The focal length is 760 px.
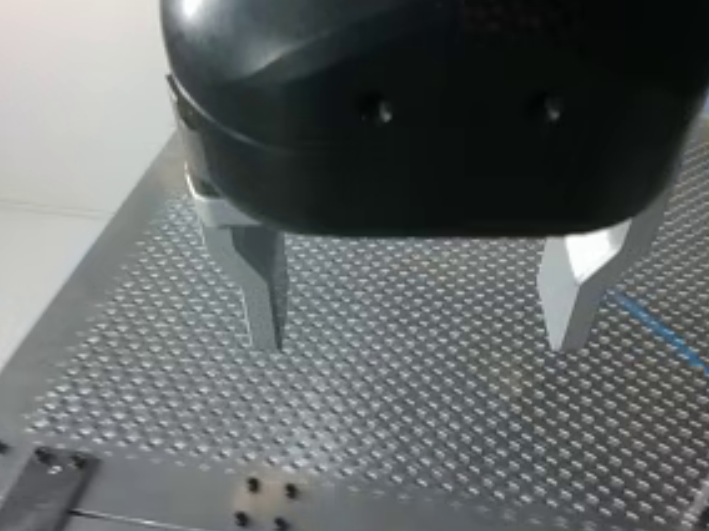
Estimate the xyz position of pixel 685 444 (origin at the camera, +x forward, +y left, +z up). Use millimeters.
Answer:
(619, -272, -148)

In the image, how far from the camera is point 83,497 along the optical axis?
57.7 cm

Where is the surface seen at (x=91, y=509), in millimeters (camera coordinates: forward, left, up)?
(569, 198, -184)

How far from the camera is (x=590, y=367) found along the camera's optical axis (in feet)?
2.25

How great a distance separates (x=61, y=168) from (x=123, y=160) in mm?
177

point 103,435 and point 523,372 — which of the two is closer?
point 103,435

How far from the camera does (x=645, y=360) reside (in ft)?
2.27

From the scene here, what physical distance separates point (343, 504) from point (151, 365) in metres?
0.23

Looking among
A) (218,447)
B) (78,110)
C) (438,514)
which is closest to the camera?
(438,514)

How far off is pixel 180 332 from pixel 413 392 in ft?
0.74

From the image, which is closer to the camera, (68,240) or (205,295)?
(205,295)

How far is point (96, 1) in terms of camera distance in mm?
1649

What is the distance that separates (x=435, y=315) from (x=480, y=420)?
132mm

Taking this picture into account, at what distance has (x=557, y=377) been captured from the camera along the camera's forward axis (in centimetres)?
67.5

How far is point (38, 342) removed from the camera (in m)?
0.70

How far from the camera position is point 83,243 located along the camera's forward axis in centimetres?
197.5

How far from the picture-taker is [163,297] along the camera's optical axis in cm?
75.5

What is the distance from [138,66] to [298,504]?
139.3 cm

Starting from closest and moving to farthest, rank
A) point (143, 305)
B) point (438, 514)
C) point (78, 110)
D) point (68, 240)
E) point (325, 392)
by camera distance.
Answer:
point (438, 514) → point (325, 392) → point (143, 305) → point (78, 110) → point (68, 240)

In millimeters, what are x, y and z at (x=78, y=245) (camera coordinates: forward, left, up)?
(1968, 710, 51)

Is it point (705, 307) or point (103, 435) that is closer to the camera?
point (103, 435)

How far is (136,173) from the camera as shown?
1.93 m

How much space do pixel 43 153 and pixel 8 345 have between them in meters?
0.52
